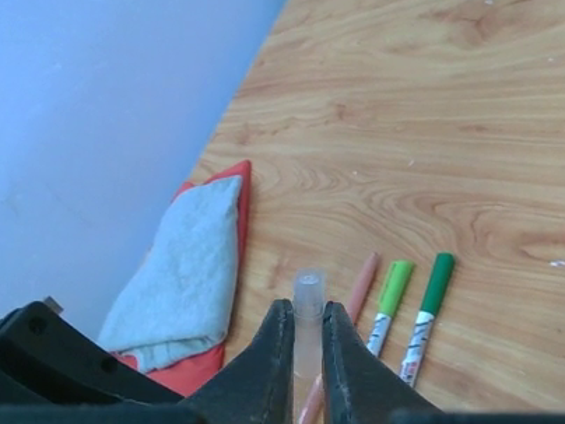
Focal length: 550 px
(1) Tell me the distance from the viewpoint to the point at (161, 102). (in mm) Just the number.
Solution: 813
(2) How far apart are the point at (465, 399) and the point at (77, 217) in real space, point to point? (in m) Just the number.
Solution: 0.62
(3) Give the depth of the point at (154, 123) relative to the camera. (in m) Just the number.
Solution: 0.81
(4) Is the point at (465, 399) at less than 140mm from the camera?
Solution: no
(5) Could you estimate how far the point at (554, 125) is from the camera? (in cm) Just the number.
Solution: 35
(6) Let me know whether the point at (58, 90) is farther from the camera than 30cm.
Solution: yes
